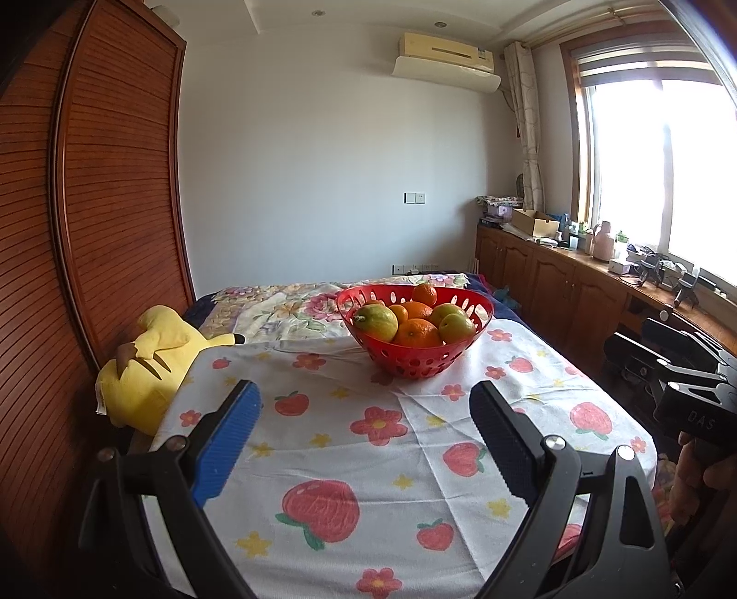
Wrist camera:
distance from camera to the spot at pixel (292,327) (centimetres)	111
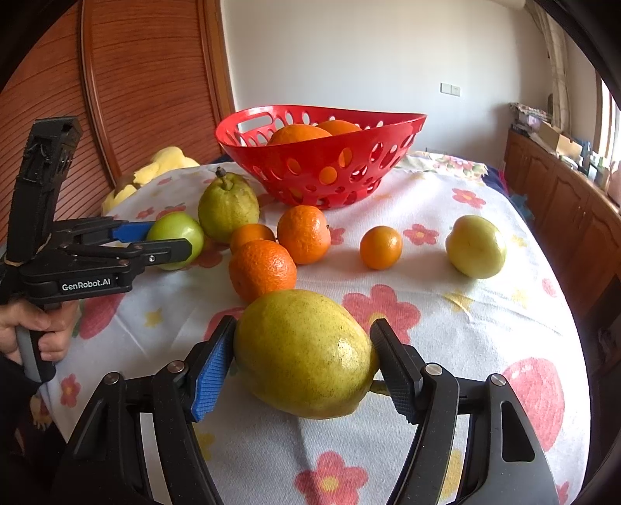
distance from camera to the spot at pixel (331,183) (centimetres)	21
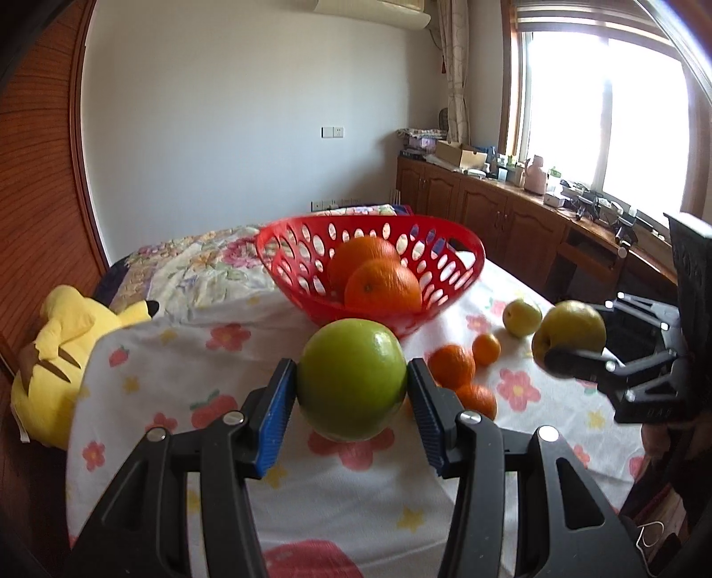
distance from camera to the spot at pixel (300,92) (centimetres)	152
